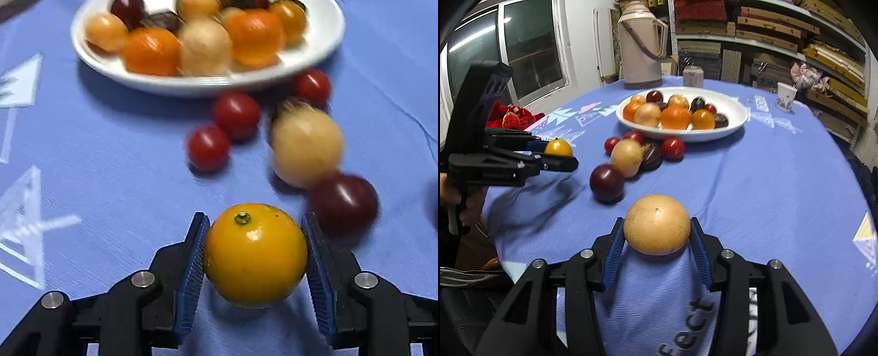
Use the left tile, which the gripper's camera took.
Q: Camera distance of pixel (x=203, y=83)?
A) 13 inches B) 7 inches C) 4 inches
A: B) 7 inches
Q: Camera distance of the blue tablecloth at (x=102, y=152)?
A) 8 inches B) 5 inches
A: A) 8 inches
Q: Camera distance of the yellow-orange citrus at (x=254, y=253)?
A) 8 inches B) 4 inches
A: B) 4 inches
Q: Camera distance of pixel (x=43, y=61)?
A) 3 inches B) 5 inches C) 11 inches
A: C) 11 inches
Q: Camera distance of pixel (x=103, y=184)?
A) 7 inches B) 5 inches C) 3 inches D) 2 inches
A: A) 7 inches
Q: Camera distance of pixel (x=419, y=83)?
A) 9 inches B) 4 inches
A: A) 9 inches
